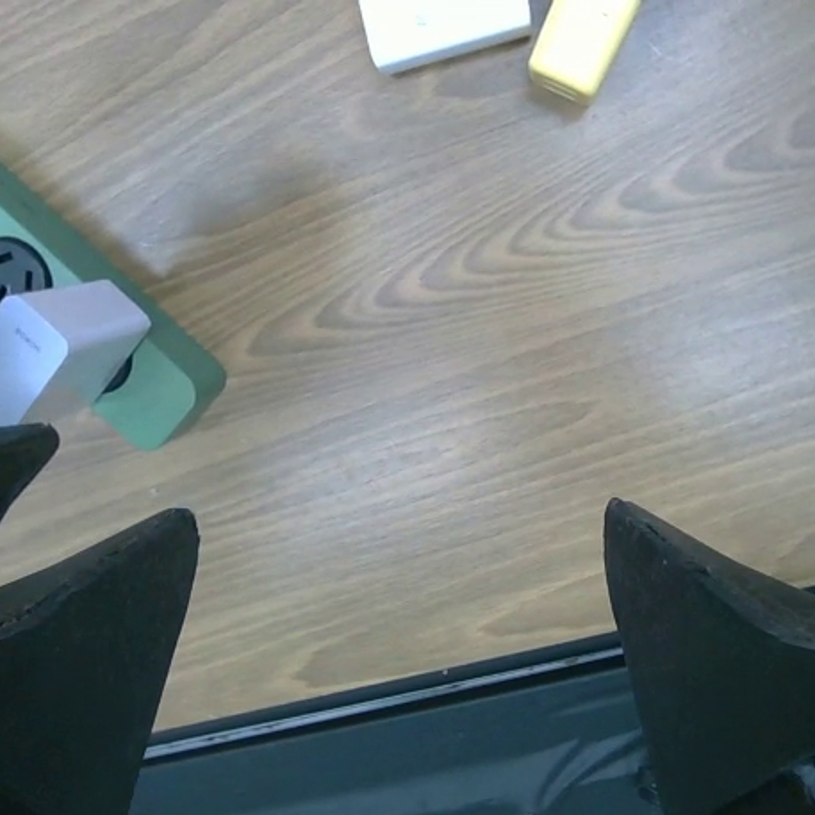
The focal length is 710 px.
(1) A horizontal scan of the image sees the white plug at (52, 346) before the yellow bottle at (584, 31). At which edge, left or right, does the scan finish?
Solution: Right.
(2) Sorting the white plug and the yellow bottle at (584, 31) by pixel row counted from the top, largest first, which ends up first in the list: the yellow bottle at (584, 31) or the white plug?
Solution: The white plug.
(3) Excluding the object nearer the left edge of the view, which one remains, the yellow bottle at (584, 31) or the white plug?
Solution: The yellow bottle.
